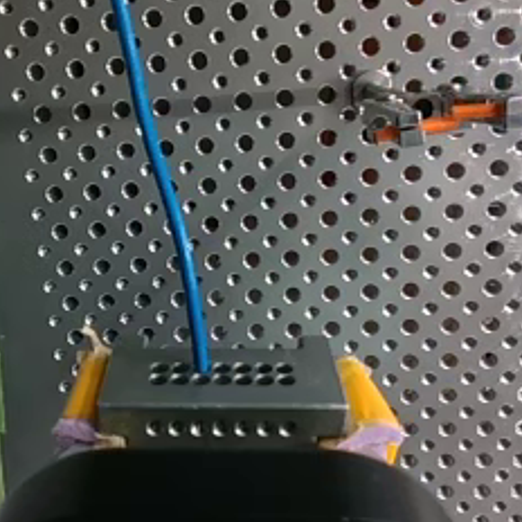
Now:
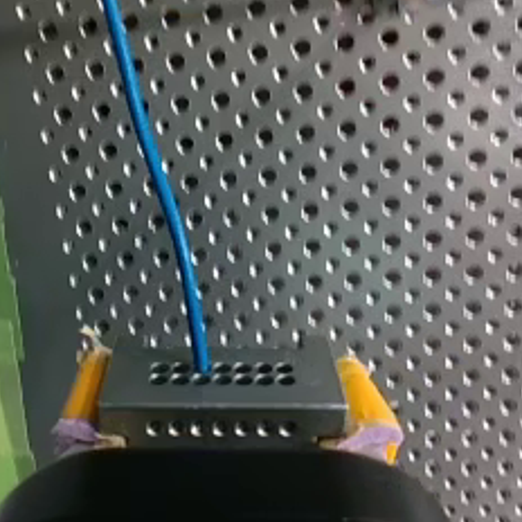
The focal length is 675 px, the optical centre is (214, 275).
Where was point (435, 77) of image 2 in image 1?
[413, 172]
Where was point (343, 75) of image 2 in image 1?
[325, 169]
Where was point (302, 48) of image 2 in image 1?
[287, 141]
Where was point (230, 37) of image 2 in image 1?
[218, 126]
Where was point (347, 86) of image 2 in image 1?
[329, 180]
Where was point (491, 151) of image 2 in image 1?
[467, 243]
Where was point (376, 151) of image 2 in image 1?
[357, 239]
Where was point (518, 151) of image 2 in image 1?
[493, 243]
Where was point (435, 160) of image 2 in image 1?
[413, 249]
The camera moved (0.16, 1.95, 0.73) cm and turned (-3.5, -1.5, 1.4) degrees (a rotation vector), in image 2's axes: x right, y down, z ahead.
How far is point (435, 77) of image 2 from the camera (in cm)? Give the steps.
Match in image 1: (413, 172)
Lens distortion: small
With the camera's turn undone = (413, 172) rotated by (3.5, 1.5, -1.4) degrees = (432, 123)
Parallax in y = 123 - 77 = 46 px
Pixels from centre = 123 - 275 = -152 px
Depth = (focal length * move down - pixels from centre * move ahead) / parallax = (675 * 1.95 - (-152) * 0.73) / 46 = (1316.25 - (-110.96)) / 46 = 1427.21 / 46 = 31.0 cm
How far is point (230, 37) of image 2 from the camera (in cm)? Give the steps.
Match in image 1: (218, 126)
Lens distortion: small
With the camera's turn undone = (218, 126) rotated by (3.5, 1.5, -1.4) degrees = (232, 82)
Parallax in y = 82 - 37 = 45 px
Pixels from centre = 82 - 275 = -193 px
Depth = (focal length * move down - pixels from centre * move ahead) / parallax = (675 * 1.95 - (-193) * 0.73) / 45 = (1316.25 - (-140.89)) / 45 = 1457.14 / 45 = 32.4 cm
